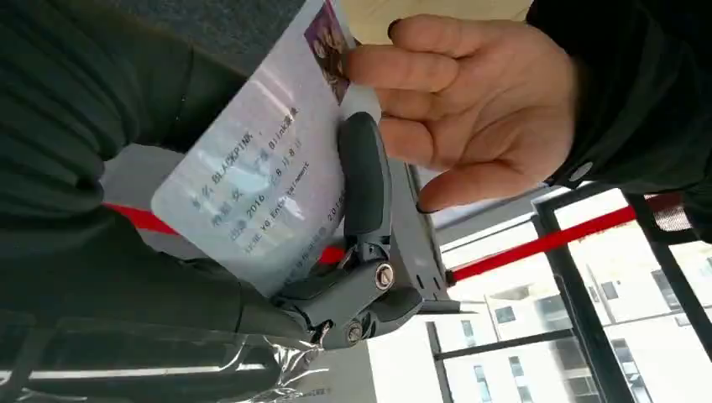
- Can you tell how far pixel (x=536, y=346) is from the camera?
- Looks like 123.2 in.
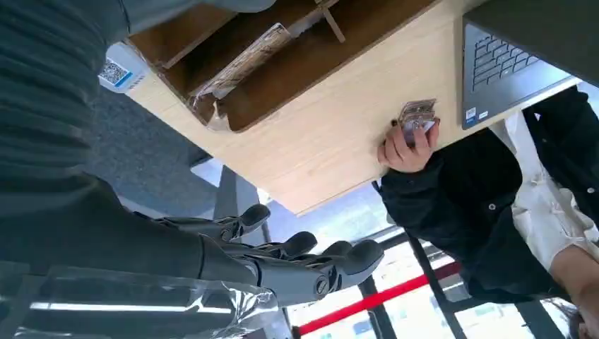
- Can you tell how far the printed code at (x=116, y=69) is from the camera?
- Looks like 10.5 in.
